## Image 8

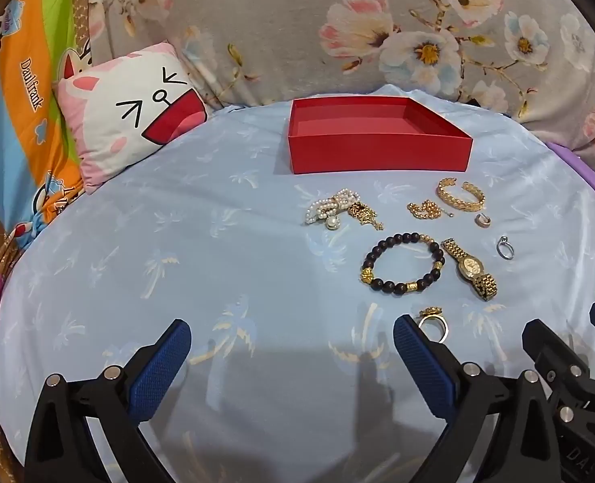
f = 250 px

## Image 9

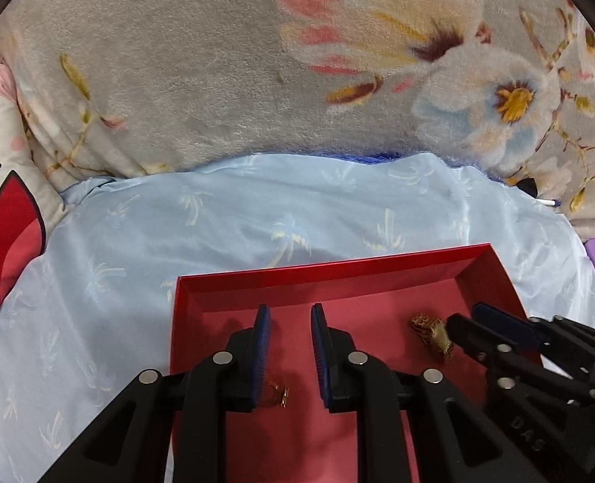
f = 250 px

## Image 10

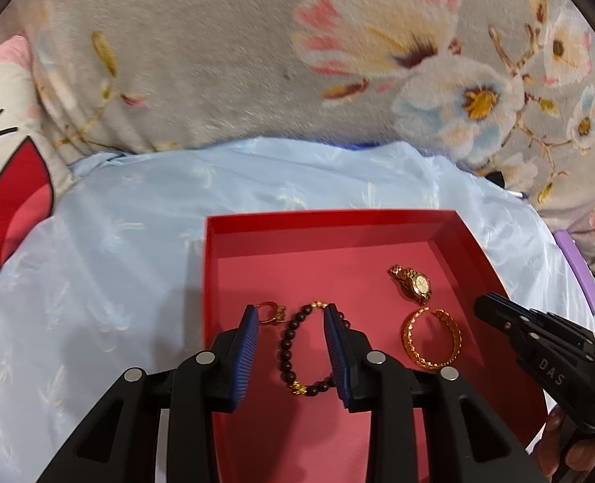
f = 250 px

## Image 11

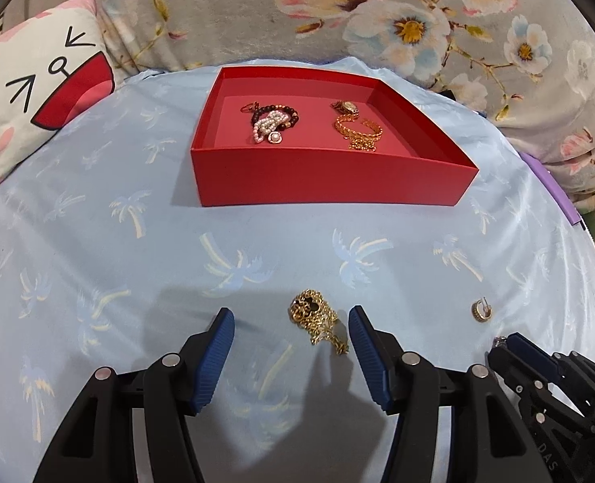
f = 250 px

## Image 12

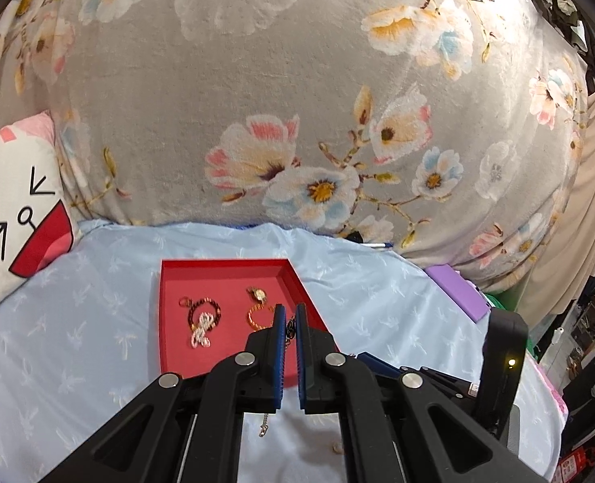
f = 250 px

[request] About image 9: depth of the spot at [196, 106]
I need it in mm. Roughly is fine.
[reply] 205 millimetres, roughly.
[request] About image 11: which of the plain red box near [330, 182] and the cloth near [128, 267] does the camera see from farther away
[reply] The plain red box sits farther back.
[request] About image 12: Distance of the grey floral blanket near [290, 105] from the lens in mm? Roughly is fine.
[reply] Maybe 409 millimetres.
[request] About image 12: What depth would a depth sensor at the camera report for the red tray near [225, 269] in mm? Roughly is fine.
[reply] The depth is 444 millimetres.
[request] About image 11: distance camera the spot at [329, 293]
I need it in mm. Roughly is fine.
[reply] Maybe 141 millimetres.
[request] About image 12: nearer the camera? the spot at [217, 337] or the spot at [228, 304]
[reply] That would be the spot at [217, 337].
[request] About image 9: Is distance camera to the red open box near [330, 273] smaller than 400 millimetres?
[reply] Yep.
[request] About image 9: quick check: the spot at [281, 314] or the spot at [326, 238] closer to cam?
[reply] the spot at [281, 314]
